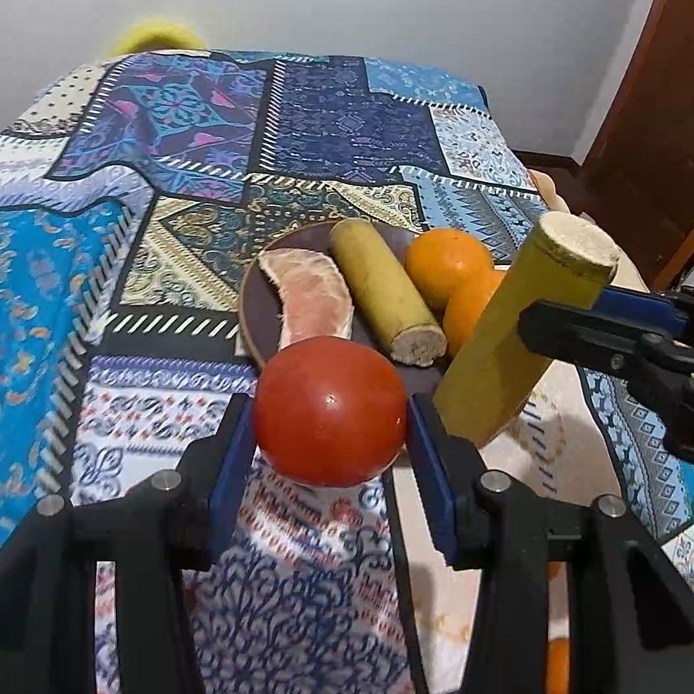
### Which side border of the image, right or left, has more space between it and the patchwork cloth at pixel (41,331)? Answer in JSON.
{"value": "right"}

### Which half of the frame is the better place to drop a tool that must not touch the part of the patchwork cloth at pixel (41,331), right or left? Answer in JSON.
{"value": "right"}

